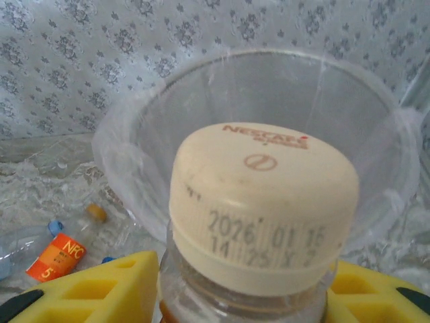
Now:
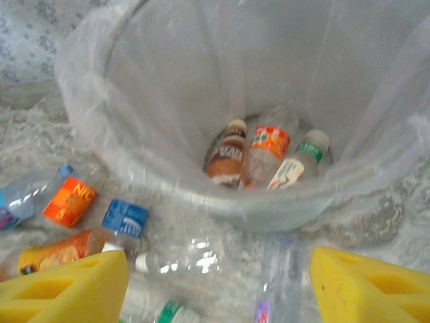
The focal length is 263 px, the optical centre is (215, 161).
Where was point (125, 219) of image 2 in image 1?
hidden
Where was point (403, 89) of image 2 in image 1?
[374, 167]
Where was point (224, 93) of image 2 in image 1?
hidden
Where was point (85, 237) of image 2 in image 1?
hidden
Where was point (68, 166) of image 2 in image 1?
[58, 222]
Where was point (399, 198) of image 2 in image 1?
[374, 257]
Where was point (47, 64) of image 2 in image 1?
[45, 122]
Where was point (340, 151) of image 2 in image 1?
hidden
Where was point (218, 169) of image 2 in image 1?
hidden
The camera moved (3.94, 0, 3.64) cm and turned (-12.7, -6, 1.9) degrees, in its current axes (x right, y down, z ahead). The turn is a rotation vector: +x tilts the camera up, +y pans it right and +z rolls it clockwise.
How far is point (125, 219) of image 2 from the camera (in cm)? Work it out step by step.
Match in image 1: hidden, so can't triangulate
Depth ≈ 40.1 cm
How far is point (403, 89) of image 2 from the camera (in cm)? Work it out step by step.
Match in image 1: (374, 167)
Lens distortion: small
Corrected for the turn = (374, 167) rotated by (12.7, 6, -1.9) degrees = (418, 100)
Shift in x = 418 − 403 = 15 px
Pixels from centre = 418 − 215 = 203 px
Depth = (focal length × move right − pixels from centre × move ahead) ÷ shift = (263 × 3.94 − 203 × 3.64) ÷ 15 = (1036.22 − 738.92) ÷ 15 = 297.3 ÷ 15 = 19.8 cm
